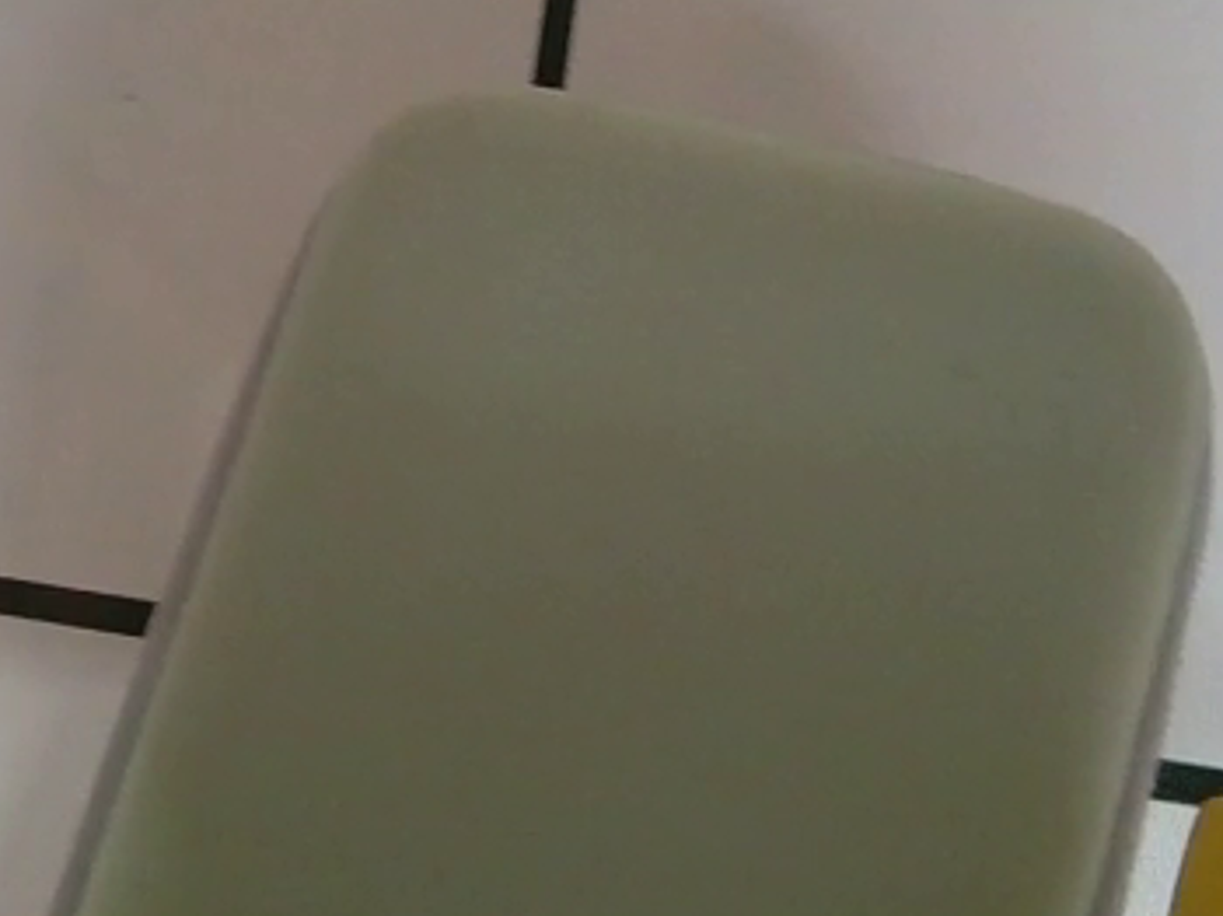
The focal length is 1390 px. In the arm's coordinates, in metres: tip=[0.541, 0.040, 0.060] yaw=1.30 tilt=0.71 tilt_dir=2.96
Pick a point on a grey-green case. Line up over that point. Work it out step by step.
Grey-green case: pixel (658, 673)
Spot straight below the gripper: (496, 864)
Offset right in the image ≈ 0.011 m
Offset up in the image ≈ 0.012 m
Image right, in the arm's axes = (cos(yaw), sin(yaw)) = (cos(1.30), sin(1.30)) = (0.267, 0.964)
Image up, in the arm's axes = (-sin(yaw), cos(yaw)) = (-0.964, 0.267)
Move = offset right × image right + offset up × image up = 0.011 × (0.267, 0.964) + 0.012 × (-0.964, 0.267) = (-0.009, 0.014) m
Target = tip + move = (0.541, 0.040) + (-0.009, 0.014) = (0.532, 0.054) m
Distance to move = √((-0.009)² + 0.014²) = 0.017 m
Lined up already (within 0.02 m)? 0.017 < 0.02, so yes
